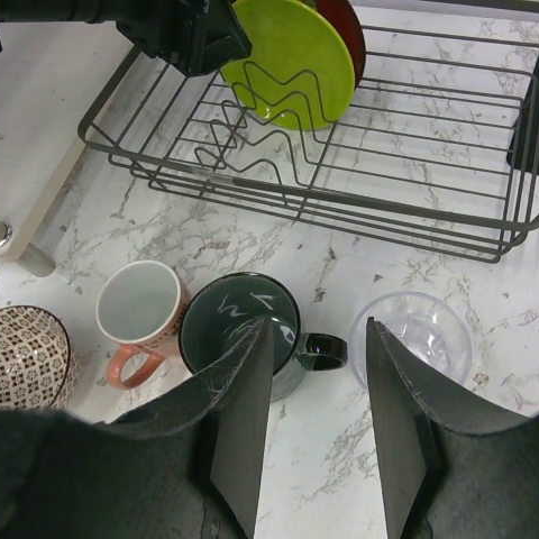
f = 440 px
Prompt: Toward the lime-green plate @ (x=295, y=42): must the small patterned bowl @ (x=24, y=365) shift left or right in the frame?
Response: right

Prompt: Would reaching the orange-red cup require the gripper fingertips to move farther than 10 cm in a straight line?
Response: Yep.

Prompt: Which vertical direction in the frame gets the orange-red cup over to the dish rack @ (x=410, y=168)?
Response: up

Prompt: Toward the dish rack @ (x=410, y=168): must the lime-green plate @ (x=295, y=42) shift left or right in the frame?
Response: right

